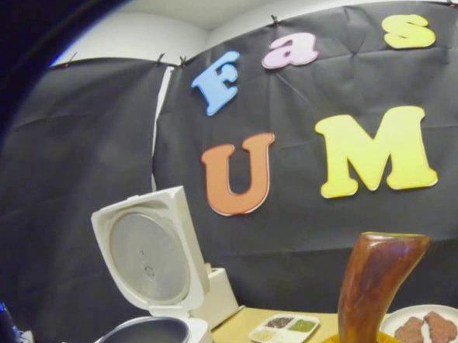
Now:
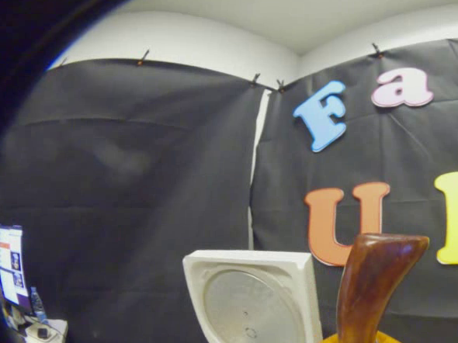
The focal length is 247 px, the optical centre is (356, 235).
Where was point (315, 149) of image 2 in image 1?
[209, 113]
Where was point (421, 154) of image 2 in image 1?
[304, 104]
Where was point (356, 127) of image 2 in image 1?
[246, 89]
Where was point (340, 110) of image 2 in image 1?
[233, 76]
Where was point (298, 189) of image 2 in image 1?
[195, 151]
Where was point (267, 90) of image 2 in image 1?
[170, 67]
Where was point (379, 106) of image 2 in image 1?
[267, 68]
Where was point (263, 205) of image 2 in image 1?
[165, 171]
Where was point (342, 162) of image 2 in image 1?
[233, 121]
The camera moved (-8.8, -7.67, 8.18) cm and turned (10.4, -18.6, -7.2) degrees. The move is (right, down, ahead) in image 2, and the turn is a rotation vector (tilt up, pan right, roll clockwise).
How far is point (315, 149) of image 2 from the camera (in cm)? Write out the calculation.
Match in image 1: (209, 113)
Lens distortion: too large to triangulate
Depth by eye: about 93.7 cm
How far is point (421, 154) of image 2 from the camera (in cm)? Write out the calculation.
Match in image 1: (304, 104)
Lens distortion: too large to triangulate
Depth by eye: about 75.0 cm
